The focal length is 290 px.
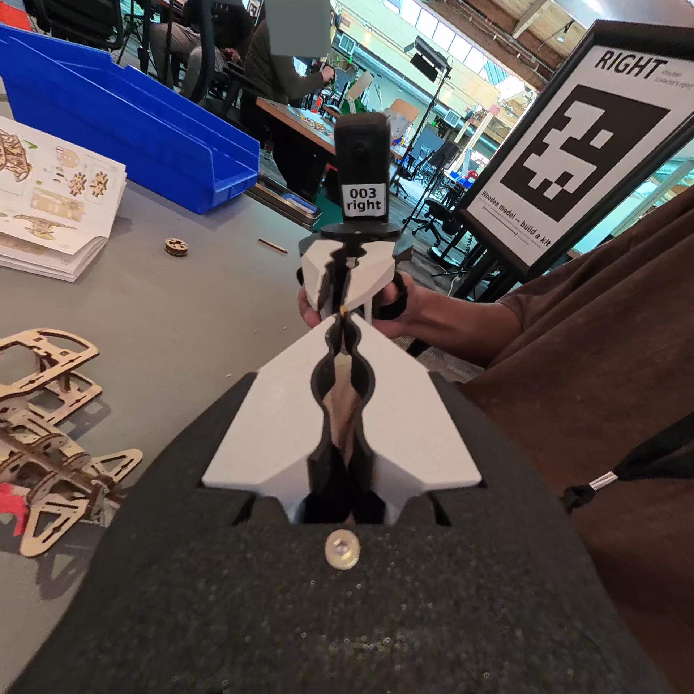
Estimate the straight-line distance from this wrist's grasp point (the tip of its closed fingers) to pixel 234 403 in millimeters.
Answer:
82

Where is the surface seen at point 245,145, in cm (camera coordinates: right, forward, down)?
(-20.0, 57.3, -39.6)

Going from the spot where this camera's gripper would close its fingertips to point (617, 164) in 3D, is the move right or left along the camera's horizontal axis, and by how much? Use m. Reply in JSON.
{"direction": "right", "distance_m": 0.360}

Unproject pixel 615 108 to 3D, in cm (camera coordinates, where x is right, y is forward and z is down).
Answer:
(36.6, 39.7, -32.6)

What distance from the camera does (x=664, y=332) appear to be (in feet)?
0.815

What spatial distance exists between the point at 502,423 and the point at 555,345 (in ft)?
0.338

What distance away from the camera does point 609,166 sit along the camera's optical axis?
1.298 feet

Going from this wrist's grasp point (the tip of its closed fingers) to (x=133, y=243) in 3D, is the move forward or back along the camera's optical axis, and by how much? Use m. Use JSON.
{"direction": "forward", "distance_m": 0.200}

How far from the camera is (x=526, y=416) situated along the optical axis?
310mm

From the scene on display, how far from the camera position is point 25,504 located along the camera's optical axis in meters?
0.139

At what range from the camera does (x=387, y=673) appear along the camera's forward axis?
3.8 cm

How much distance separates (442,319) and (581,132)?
0.364m

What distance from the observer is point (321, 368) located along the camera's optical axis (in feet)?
0.325

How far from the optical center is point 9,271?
25.2cm

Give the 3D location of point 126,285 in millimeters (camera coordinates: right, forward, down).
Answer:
(-229, 302, -64)

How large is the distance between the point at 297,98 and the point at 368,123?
2035mm

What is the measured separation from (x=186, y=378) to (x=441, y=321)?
290mm

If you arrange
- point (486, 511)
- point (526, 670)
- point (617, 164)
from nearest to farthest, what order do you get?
point (526, 670) < point (486, 511) < point (617, 164)

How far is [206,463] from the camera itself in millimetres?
68

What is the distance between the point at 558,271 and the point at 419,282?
2520 millimetres

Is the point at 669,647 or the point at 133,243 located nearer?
the point at 669,647

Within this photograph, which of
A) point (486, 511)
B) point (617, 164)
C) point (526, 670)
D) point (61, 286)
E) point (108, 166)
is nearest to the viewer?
point (526, 670)

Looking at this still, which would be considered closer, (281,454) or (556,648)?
(556,648)

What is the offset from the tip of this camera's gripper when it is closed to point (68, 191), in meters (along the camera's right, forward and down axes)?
(-0.303, 0.163, -0.154)

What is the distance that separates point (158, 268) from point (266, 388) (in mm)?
337

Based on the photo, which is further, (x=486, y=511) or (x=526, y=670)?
(x=486, y=511)

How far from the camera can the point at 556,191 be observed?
0.448 meters
